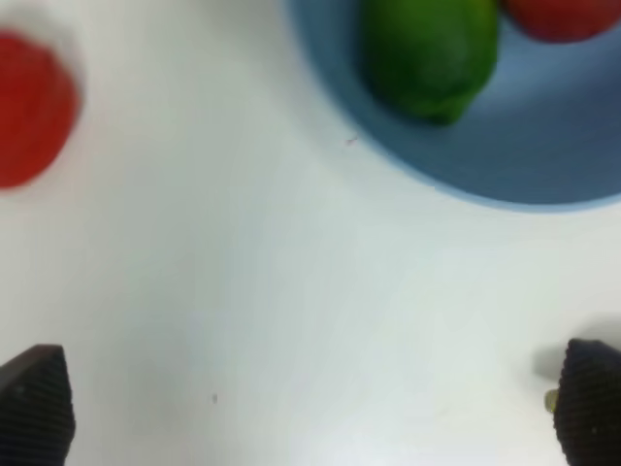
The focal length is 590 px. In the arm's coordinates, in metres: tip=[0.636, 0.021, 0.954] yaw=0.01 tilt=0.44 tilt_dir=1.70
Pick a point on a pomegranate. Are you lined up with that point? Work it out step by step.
Pomegranate: at (563, 17)
Where the gripper would land: (325, 307)
Gap right in the picture ≈ 0.110 m
Gap up in the picture ≈ 0.137 m
Picture right, in the arm's axes = (cos(yaw), sin(yaw)) = (cos(0.01), sin(0.01)) = (1.000, 0.010)
Picture up, in the arm's axes = (-sin(yaw), cos(yaw)) = (-0.010, 1.000)
Move = gap right × picture right + gap up × picture up = 0.110 × (1.000, 0.010) + 0.137 × (-0.010, 1.000) = (0.109, 0.138) m
New position = tip + move = (0.636, 0.021) + (0.109, 0.138) = (0.745, 0.159) m
Distance to move = √(0.109² + 0.138²) = 0.176 m
Lined up (within 0.02 m)? 0.176 ≥ 0.02, so no
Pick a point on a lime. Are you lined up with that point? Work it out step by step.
Lime: at (432, 49)
Where the gripper would land: (325, 307)
Gap right in the picture ≈ 0.047 m
Gap up in the picture ≈ 0.118 m
Picture right, in the arm's axes = (cos(yaw), sin(yaw)) = (cos(0.01), sin(0.01)) = (1.000, 0.010)
Picture up, in the arm's axes = (-sin(yaw), cos(yaw)) = (-0.010, 1.000)
Move = gap right × picture right + gap up × picture up = 0.047 × (1.000, 0.010) + 0.118 × (-0.010, 1.000) = (0.046, 0.118) m
New position = tip + move = (0.636, 0.021) + (0.046, 0.118) = (0.682, 0.139) m
Distance to move = √(0.046² + 0.118²) = 0.127 m
Lined up (within 0.02 m)? 0.127 ≥ 0.02, so no
